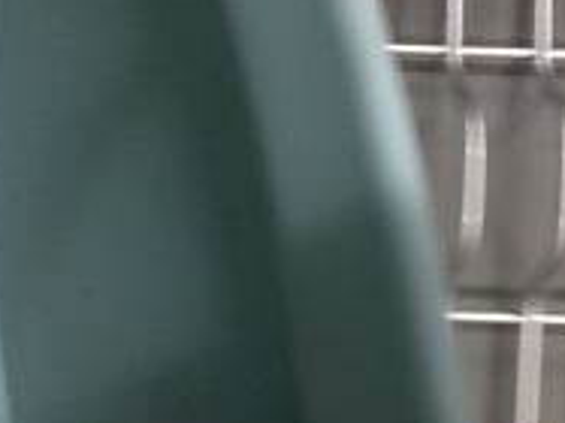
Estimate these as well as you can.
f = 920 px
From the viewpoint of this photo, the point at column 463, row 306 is 33.5 cm away.
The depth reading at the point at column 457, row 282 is 33.4 cm.
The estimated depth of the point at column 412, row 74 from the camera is 33.0 cm.
